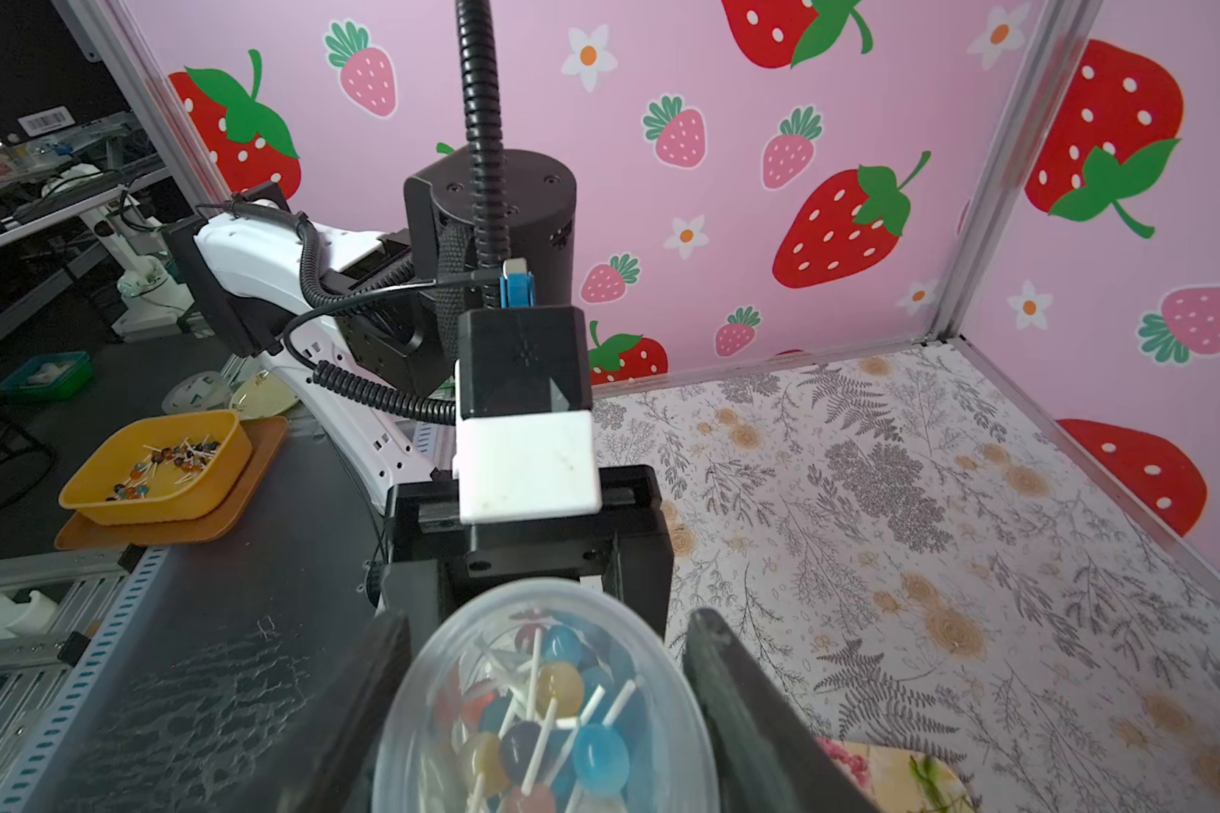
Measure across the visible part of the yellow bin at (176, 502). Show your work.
Physical size ≈ 25.9 cm
Opposite edges: (70, 479), (248, 460)
Size in pixels = √((248 - 70)² + (479 - 460)²) = 179 px
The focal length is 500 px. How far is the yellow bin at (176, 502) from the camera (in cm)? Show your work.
Depth = focal length × physical size / size in pixels = 500 × 25.9 / 179 = 72.3 cm
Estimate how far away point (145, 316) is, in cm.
116.5
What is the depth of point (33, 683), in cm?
59.5
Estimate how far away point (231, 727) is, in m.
0.52
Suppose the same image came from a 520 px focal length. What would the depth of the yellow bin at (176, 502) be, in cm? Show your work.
Depth = focal length × physical size / size in pixels = 520 × 25.9 / 179 = 75.2 cm
